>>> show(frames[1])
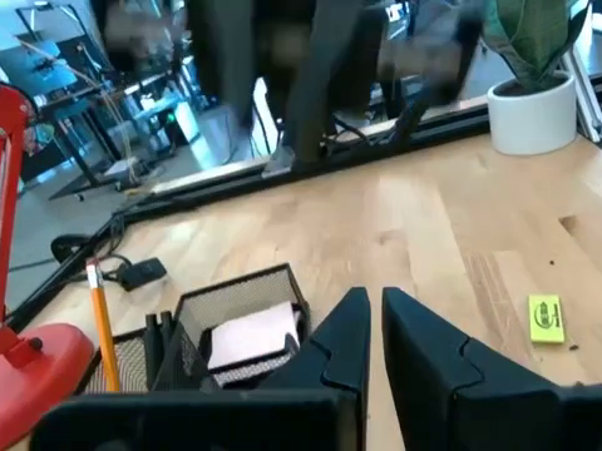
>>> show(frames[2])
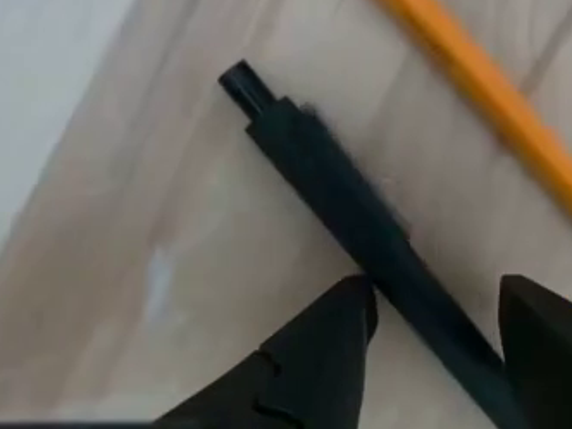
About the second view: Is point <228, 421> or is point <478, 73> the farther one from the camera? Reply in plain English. In terms of distance to the camera, between point <228, 421> and point <478, 73> the larger belongs to point <478, 73>.
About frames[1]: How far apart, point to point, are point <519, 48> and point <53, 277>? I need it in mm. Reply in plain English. Between point <519, 48> and point <53, 277>, the distance is 663 mm.
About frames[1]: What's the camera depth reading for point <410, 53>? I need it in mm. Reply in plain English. As far as I can tell, point <410, 53> is 205 mm from the camera.
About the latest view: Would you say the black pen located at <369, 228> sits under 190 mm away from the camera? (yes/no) Yes.
